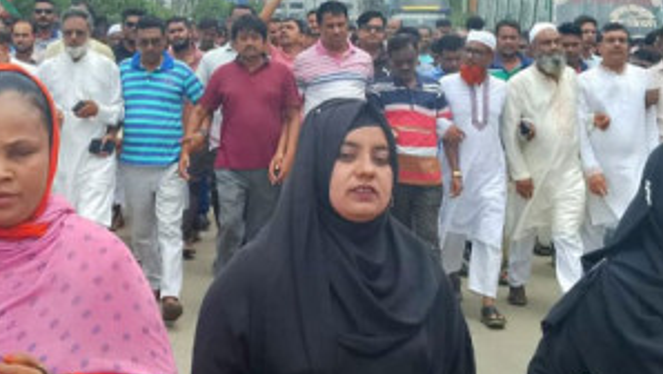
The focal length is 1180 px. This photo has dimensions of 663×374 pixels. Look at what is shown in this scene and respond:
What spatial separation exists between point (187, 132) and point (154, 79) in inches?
15.6

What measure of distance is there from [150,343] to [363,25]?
6729 mm

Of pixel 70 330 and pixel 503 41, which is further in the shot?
pixel 503 41

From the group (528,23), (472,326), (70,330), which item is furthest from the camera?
(528,23)

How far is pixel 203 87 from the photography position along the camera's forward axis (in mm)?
7636

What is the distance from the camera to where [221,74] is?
7.19m

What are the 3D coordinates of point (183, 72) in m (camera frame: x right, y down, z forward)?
(-0.93, -0.72, 7.37)

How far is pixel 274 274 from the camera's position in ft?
8.42

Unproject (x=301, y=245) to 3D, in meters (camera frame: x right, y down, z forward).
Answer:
(-0.07, 0.13, 2.59)

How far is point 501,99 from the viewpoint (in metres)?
7.57

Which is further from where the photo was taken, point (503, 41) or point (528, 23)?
point (528, 23)

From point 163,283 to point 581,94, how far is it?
2811 millimetres

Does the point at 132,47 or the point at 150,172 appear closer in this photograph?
the point at 150,172

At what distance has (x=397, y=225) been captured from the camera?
2744 millimetres

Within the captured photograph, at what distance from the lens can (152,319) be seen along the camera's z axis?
2508mm

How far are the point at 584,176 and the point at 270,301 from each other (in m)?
5.16

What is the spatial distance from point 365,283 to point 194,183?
7592mm

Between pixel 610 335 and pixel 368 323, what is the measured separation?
22.7 inches

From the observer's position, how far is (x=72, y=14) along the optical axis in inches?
275

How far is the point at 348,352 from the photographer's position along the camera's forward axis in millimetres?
2510

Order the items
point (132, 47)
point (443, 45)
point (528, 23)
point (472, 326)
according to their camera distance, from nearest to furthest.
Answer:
1. point (472, 326)
2. point (443, 45)
3. point (132, 47)
4. point (528, 23)

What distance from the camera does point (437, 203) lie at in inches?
278

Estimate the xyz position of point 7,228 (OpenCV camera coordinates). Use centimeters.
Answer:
(-66, 8, 239)
